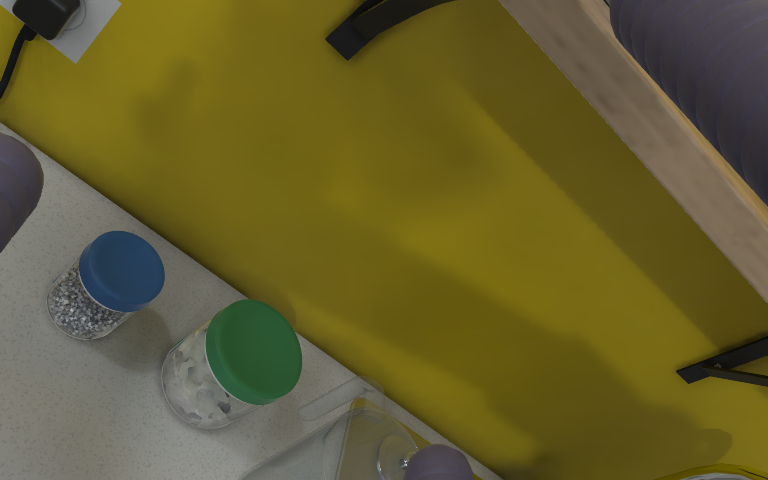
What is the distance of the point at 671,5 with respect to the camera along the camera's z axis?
90mm

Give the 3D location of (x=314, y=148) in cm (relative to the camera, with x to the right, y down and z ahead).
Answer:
(-6.0, -7.9, 61.4)

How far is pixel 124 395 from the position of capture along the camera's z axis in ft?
1.993

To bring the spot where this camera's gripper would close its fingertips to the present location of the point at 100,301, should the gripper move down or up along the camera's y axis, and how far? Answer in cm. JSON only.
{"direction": "down", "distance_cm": 4.9}

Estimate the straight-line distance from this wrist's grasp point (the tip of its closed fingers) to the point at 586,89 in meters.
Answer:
0.164

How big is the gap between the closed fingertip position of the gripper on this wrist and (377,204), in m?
0.506

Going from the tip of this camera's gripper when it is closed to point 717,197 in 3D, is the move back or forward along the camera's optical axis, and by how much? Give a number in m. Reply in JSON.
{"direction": "forward", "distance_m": 0.155}

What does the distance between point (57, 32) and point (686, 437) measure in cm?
75.7

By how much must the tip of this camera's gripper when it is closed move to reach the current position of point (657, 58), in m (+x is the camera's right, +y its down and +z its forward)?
(0.039, -0.022, -0.050)

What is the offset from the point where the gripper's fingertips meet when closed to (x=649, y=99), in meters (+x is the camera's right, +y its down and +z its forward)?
(0.105, -0.052, 0.130)

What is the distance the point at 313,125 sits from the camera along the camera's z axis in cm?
59.8

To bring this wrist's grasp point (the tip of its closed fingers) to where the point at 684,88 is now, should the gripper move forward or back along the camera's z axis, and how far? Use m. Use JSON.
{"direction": "back", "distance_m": 0.058}

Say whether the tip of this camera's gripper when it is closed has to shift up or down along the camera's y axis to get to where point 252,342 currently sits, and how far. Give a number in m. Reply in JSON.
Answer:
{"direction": "down", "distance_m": 0.089}

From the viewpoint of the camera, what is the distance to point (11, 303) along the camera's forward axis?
1.886 ft

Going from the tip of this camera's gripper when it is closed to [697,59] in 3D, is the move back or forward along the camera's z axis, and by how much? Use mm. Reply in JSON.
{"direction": "back", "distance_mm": 61}

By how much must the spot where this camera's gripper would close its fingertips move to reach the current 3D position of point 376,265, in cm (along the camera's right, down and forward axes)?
(-0.3, 2.6, 55.8)

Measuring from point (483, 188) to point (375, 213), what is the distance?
0.103 meters

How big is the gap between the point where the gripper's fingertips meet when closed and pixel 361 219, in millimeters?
521

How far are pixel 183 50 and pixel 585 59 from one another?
1.288 feet

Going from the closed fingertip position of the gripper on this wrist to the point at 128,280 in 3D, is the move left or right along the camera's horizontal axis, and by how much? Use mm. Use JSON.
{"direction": "left", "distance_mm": 198}
